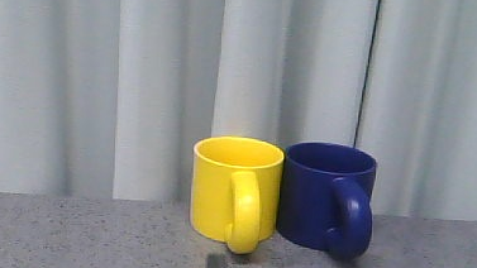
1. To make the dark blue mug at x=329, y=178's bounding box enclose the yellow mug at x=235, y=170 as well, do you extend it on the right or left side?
Left.
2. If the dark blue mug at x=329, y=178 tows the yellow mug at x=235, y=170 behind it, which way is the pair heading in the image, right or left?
Right.
